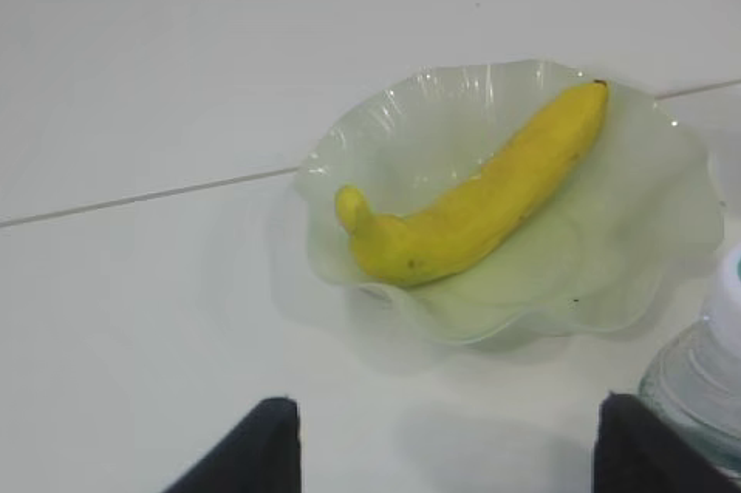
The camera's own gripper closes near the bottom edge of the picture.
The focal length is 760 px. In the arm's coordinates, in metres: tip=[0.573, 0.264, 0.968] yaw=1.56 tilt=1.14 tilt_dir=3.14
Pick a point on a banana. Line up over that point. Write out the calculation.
Banana: at (478, 200)
Spot straight below the gripper: below the image
Error right in the image ≈ 0.016 m
Error up in the image ≈ 0.249 m
Image right, in the arm's axes = (cos(yaw), sin(yaw)) = (cos(1.56), sin(1.56)) = (0.011, 1.000)
Image up, in the arm's axes = (-sin(yaw), cos(yaw)) = (-1.000, 0.011)
Move = error right × image right + error up × image up = 0.016 × (0.011, 1.000) + 0.249 × (-1.000, 0.011) = (-0.249, 0.019) m
Target = tip + move = (0.573, 0.264) + (-0.249, 0.019) = (0.324, 0.283) m
Length of the move = √((-0.249)² + 0.019²) = 0.250 m
Lined up before the move (within 0.02 m)? 0.250 ≥ 0.02, so no
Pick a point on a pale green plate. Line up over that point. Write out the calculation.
Pale green plate: at (648, 214)
Spot straight below the gripper: below the image
Error right in the image ≈ 0.109 m
Error up in the image ≈ 0.247 m
Image right, in the arm's axes = (cos(yaw), sin(yaw)) = (cos(1.56), sin(1.56)) = (0.011, 1.000)
Image up, in the arm's axes = (-sin(yaw), cos(yaw)) = (-1.000, 0.011)
Move = error right × image right + error up × image up = 0.109 × (0.011, 1.000) + 0.247 × (-1.000, 0.011) = (-0.246, 0.112) m
Target = tip + move = (0.573, 0.264) + (-0.246, 0.112) = (0.327, 0.376) m
Length of the move = √((-0.246)² + 0.112²) = 0.270 m
Lined up before the move (within 0.02 m)? 0.270 ≥ 0.02, so no
